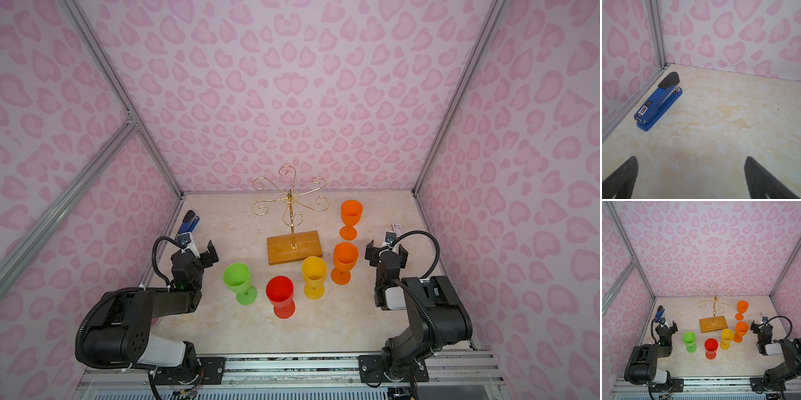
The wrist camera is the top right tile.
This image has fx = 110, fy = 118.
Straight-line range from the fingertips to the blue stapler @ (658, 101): 17.9 cm.
